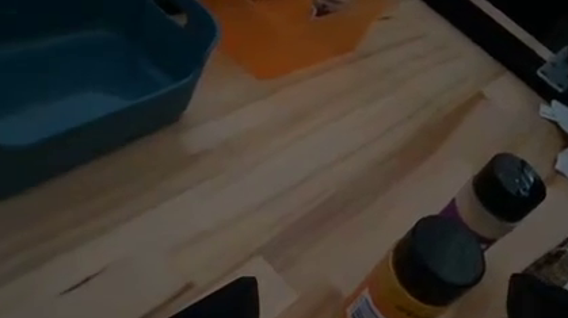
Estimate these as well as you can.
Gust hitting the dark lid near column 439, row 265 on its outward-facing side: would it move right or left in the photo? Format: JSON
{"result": "left"}
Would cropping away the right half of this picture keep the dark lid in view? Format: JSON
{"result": "no"}
